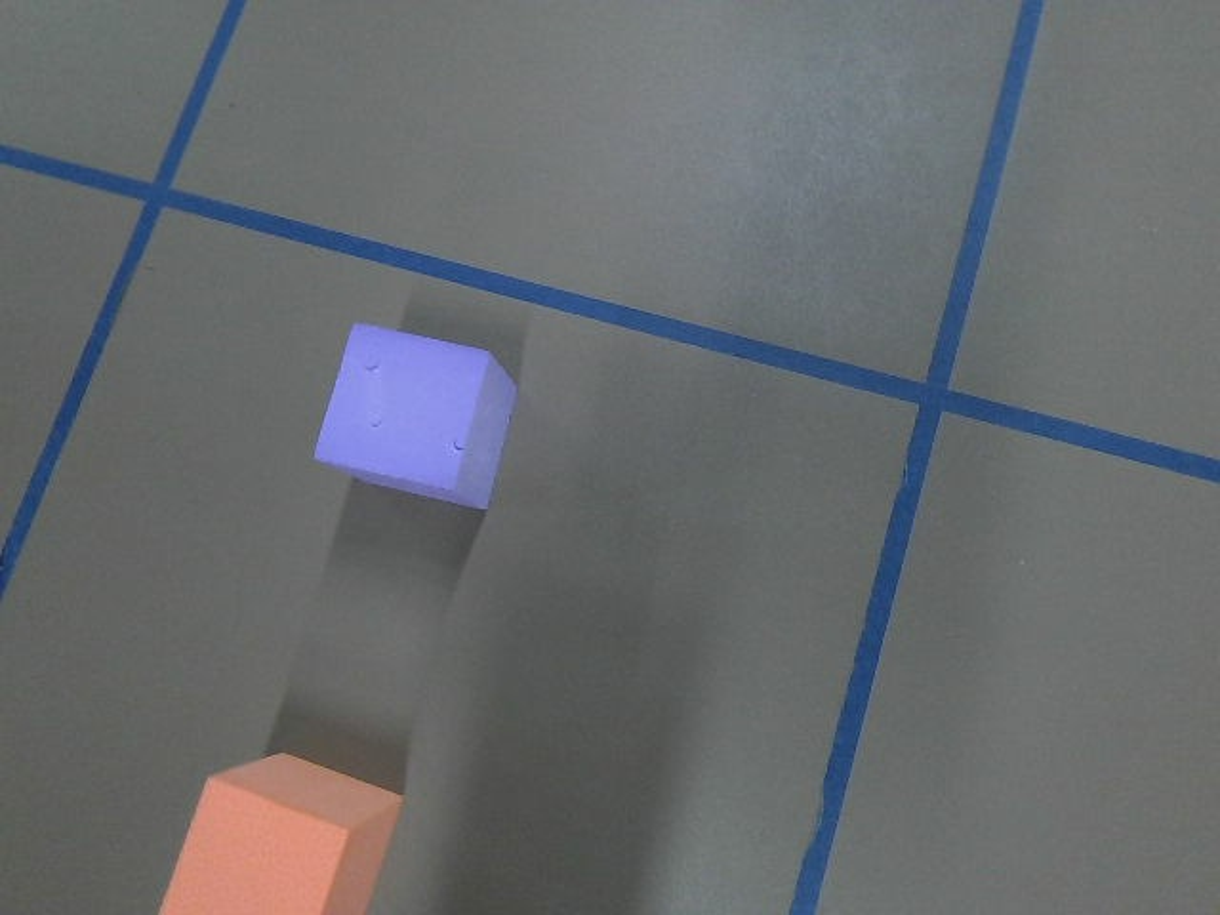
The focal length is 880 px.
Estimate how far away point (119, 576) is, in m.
0.420
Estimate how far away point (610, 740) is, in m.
0.387
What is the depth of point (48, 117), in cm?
47.1
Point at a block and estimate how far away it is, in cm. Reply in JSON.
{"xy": [290, 837], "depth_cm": 33.1}
